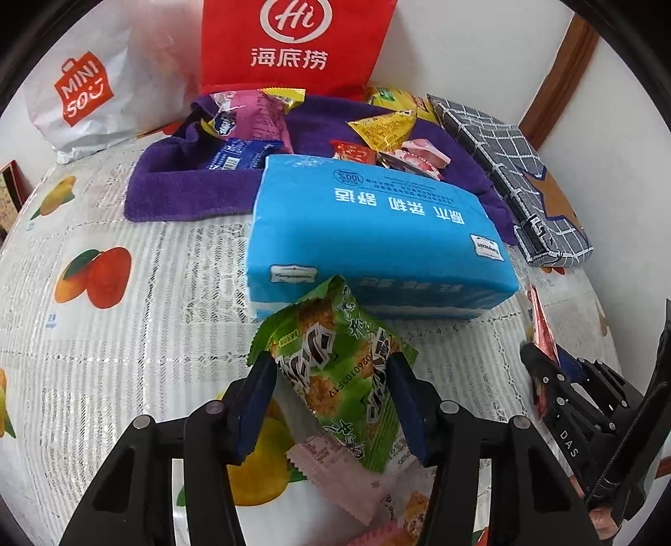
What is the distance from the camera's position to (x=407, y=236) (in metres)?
0.12

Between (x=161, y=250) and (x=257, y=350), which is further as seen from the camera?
(x=161, y=250)

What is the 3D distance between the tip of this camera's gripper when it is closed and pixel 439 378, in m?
0.07

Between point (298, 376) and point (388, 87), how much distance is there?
0.45m

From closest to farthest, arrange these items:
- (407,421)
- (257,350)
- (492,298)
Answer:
(407,421), (257,350), (492,298)

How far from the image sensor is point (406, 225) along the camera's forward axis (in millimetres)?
119

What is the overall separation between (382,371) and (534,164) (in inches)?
20.05

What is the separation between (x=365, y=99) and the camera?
28.6cm

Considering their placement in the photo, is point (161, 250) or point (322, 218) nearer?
point (322, 218)

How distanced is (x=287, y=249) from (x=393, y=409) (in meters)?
0.08

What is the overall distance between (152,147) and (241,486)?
0.24 meters

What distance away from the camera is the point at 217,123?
0.19 metres

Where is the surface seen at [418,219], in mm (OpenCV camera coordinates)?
(45, -37, 123)

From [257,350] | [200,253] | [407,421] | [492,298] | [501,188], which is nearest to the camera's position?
[407,421]

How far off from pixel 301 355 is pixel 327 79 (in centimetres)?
33.3

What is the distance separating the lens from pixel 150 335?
122 mm

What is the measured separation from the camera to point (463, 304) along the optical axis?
0.14 meters

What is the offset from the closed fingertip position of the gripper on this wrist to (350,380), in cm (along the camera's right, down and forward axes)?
(0.8, 0.0, -3.4)

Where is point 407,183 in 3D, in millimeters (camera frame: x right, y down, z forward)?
(45, -63, 137)

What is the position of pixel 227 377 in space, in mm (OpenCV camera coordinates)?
(-54, 45, 122)

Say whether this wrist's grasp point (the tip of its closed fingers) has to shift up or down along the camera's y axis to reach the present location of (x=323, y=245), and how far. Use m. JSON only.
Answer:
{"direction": "up", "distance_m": 0.054}

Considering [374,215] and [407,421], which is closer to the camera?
[407,421]

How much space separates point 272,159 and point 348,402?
13.1 cm

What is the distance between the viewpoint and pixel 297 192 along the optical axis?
0.12 m

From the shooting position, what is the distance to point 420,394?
81mm

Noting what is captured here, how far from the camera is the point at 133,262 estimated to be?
141 millimetres

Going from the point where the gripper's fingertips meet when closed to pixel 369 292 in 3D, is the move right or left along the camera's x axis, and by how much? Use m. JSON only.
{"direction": "right", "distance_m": 0.018}
